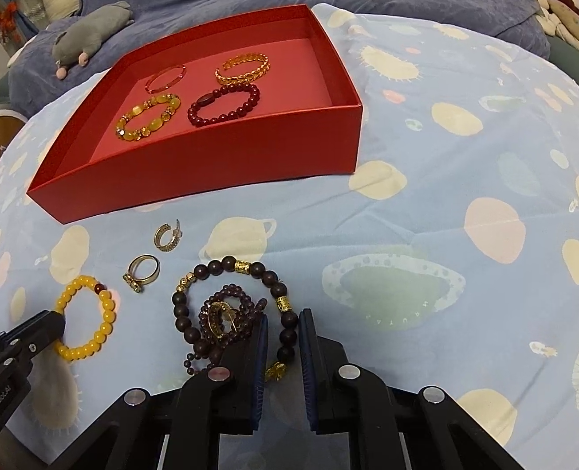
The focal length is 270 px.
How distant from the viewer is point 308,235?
14.3 cm

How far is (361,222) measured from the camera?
0.143 m

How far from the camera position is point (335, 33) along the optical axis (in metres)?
0.274

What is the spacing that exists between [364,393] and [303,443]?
0.059 metres

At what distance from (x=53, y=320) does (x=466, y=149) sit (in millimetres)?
308

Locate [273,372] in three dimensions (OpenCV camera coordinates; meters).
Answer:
(-0.007, 0.061, 0.110)

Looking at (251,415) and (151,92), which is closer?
(251,415)

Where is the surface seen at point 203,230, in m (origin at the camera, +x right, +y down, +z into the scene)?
(-0.049, -0.003, 0.154)

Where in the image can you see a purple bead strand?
(234, 305)

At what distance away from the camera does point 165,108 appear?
0.233 metres

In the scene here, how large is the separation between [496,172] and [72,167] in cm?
34.6

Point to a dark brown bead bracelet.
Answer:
[190, 292]

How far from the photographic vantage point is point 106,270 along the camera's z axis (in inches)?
5.94

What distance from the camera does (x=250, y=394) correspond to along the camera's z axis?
67 millimetres

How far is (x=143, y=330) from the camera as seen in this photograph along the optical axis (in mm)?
129

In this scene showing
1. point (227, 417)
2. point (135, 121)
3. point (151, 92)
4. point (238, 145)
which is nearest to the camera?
point (227, 417)

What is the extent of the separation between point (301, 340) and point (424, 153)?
0.144m

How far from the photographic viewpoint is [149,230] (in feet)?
0.524

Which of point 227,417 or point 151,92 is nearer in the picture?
point 227,417
